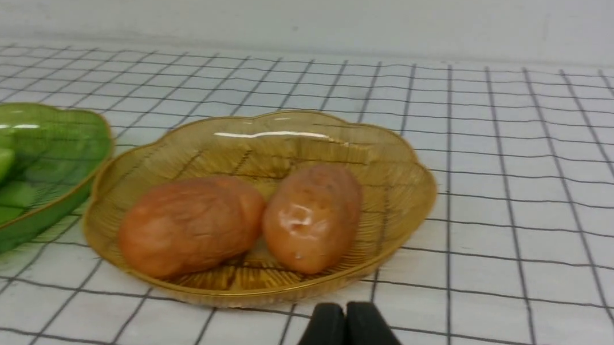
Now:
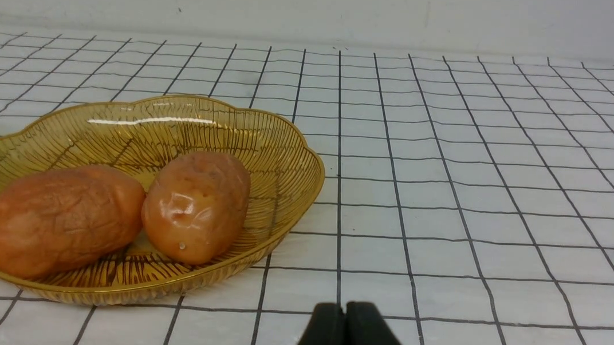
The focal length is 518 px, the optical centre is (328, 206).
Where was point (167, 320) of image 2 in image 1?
[280, 326]
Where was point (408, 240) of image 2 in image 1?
[523, 261]
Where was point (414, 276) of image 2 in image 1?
[530, 301]
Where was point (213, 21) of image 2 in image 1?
[325, 38]
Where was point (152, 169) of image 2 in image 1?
[267, 180]
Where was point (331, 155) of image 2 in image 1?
[440, 171]
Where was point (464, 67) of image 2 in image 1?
[584, 82]
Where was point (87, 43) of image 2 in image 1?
[210, 60]
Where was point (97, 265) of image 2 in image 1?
[218, 269]
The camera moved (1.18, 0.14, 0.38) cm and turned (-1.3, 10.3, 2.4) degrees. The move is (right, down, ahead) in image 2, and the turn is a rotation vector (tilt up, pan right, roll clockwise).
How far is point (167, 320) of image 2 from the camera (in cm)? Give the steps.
In image 1: (280, 326)
Lens distortion: small
Without the rotation = (280, 326) rotated by (1.3, -10.3, -2.4) degrees = (189, 321)
Disparity in x = 189 - 167 = 22 px
Pixels from centre = 189 - 328 = -139 px
Depth = (focal length * move right - pixels from centre * move ahead) / disparity = (518 * 1.18 - (-139) * 0.38) / 22 = (611.24 - (-52.82)) / 22 = 664.06 / 22 = 30.2 cm
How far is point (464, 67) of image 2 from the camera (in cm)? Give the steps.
In image 1: (584, 82)
Lens distortion: small
Without the rotation = (584, 82) rotated by (1.3, -10.3, -2.4) degrees = (472, 70)
Disparity in x = 472 - 464 = 8 px, too small to triangulate
Depth by eye ≈ 70.8 cm
